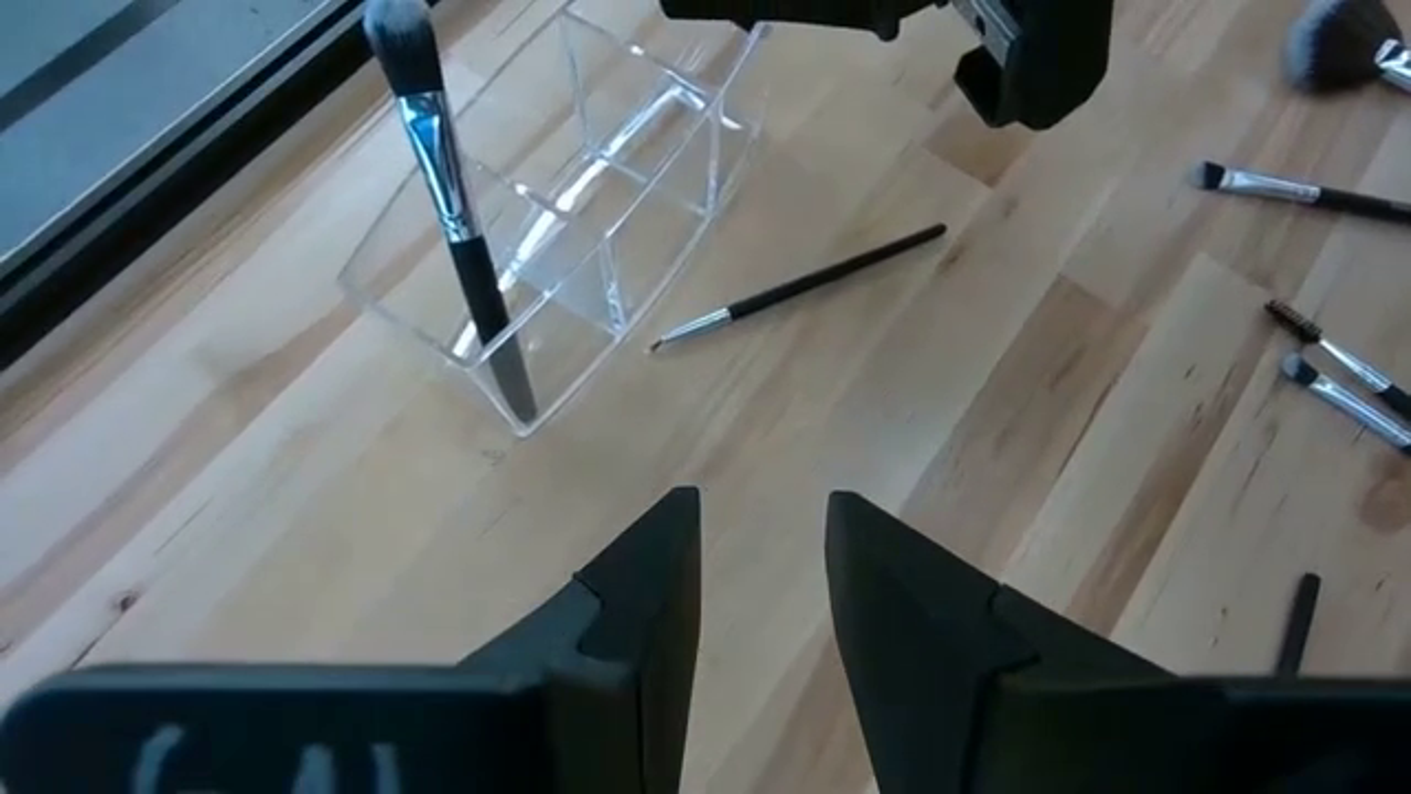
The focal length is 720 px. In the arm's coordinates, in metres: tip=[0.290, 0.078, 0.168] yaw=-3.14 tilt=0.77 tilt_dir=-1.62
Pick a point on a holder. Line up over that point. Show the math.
Holder: at (583, 217)
Going straight down, the gripper lands at: (720, 641)
Error right in the picture ≈ -0.061 m
Error up in the picture ≈ 0.176 m
Picture right, in the arm's axes = (cos(yaw), sin(yaw)) = (cos(-3.14), sin(-3.14)) = (-1.000, -0.002)
Picture up, in the arm's axes = (-sin(yaw), cos(yaw)) = (0.002, -1.000)
Move = error right × picture right + error up × picture up = -0.061 × (-1.000, -0.002) + 0.176 × (0.002, -1.000) = (0.061, -0.176) m
New position = tip + move = (0.290, 0.078) + (0.061, -0.176) = (0.351, -0.098) m
Distance to move = √(0.061² + (-0.176)²) = 0.186 m
Lined up before moving (within 0.02 m)? 0.186 ≥ 0.02, so no
